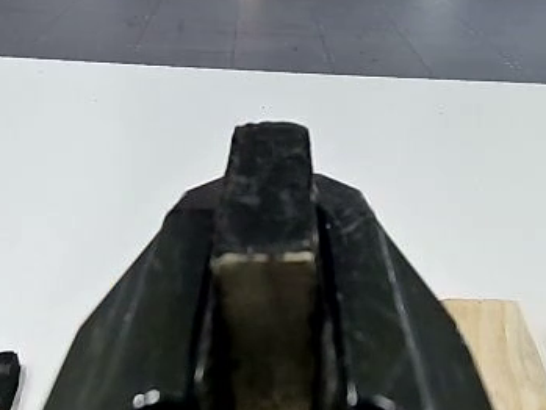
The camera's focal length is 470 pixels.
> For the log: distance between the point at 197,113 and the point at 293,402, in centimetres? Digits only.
31.1
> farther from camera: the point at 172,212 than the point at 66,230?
no
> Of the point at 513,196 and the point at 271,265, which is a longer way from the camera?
point at 513,196
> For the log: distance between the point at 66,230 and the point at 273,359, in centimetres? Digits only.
22.0
